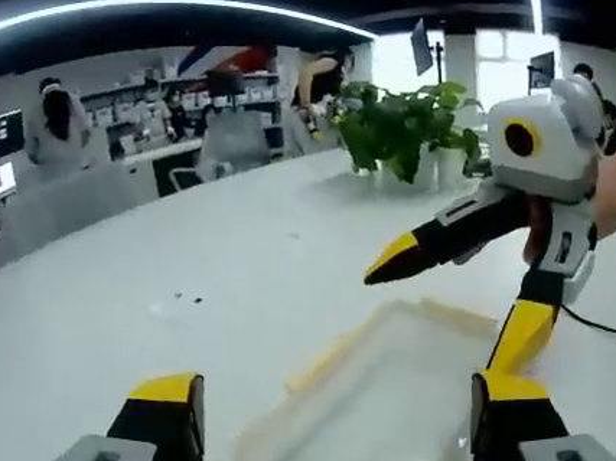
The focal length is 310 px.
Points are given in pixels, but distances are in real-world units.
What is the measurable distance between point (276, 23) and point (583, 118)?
5.550 meters

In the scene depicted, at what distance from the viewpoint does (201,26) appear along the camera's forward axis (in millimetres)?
4028

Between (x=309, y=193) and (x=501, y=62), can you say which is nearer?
(x=309, y=193)

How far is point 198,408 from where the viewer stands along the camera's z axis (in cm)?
9.1

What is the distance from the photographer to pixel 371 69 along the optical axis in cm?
516.6

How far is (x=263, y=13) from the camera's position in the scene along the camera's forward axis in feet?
13.049

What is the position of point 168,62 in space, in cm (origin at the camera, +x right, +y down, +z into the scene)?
(-243.7, -275.8, 418.4)

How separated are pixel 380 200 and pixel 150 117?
482.5 centimetres

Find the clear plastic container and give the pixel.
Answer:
(370, 440)

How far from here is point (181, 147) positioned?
112.28 inches

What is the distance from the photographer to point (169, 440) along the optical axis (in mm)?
63

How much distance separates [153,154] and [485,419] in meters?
3.218

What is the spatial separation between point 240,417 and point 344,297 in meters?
0.187

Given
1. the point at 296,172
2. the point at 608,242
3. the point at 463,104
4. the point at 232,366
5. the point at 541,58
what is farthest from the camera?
the point at 541,58

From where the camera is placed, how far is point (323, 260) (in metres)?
0.443

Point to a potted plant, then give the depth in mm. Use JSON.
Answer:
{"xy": [406, 130], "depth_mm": 624}

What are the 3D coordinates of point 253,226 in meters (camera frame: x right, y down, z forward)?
(-0.107, -0.007, 0.589)

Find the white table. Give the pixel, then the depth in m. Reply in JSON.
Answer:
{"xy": [116, 317], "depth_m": 0.344}

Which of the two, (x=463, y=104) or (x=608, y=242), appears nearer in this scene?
(x=608, y=242)

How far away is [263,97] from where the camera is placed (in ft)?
16.439
